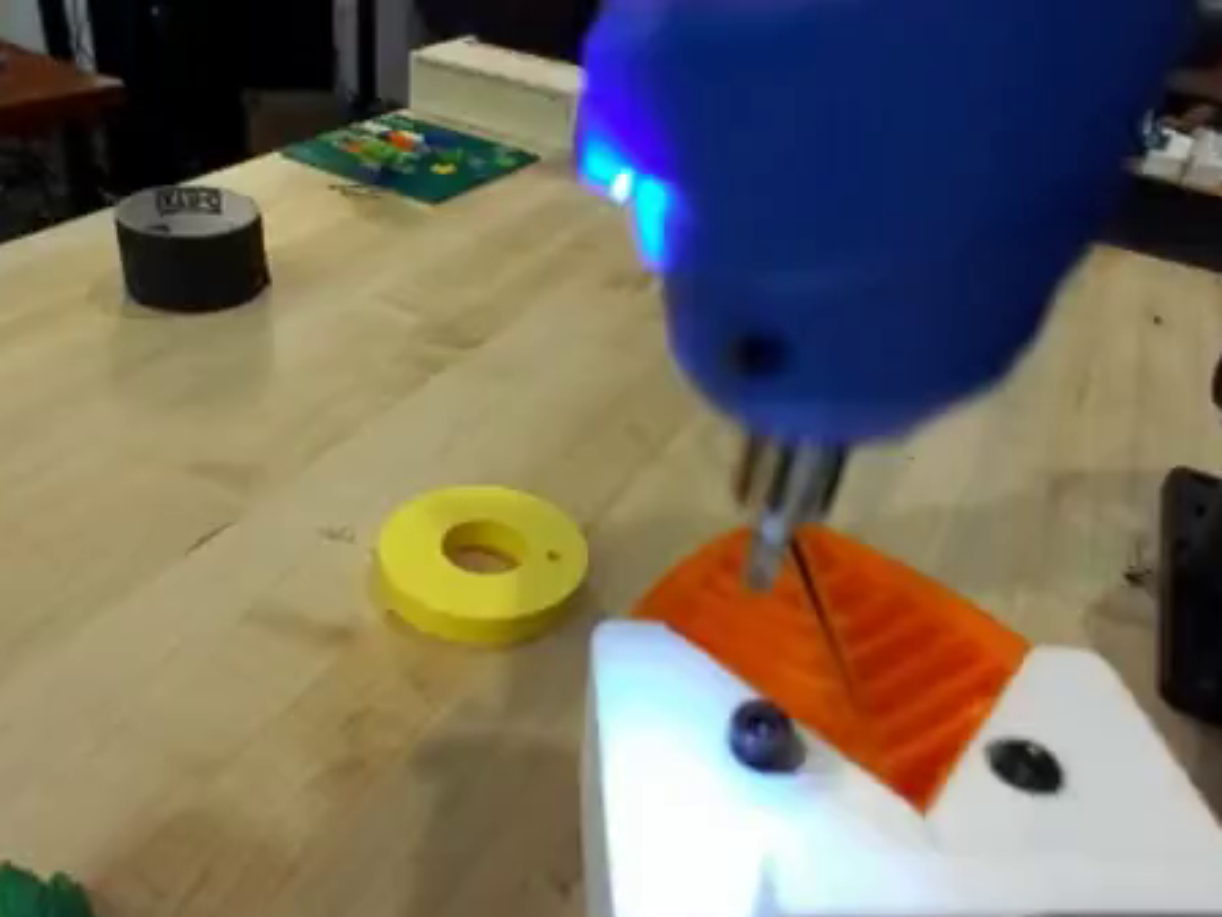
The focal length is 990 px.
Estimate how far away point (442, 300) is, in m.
0.647
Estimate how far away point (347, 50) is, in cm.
270.1
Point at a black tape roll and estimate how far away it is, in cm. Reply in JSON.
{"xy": [189, 229], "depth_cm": 58.8}
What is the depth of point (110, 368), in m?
0.537
